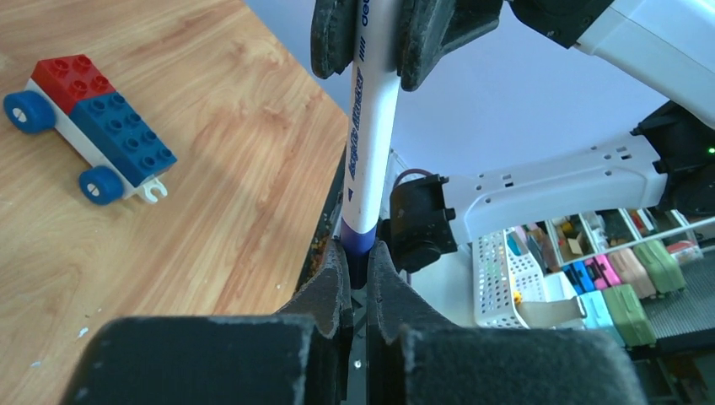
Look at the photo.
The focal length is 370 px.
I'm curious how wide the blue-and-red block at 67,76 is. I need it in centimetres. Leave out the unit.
3.6
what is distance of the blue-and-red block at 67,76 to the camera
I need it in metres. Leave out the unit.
0.241
